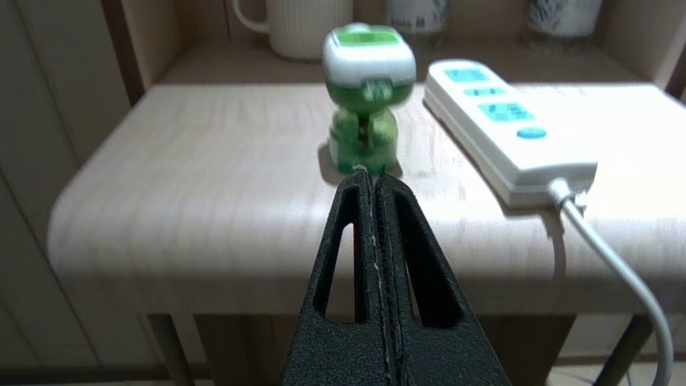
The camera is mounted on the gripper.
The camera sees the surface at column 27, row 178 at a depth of 0.681 m.
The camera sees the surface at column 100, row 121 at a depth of 0.625 m.
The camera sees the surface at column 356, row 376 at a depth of 0.074 m.
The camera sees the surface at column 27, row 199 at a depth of 0.706 m.
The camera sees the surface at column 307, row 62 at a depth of 0.468 m.
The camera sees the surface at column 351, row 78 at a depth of 0.249 m.
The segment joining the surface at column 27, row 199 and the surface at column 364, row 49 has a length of 0.691 m.
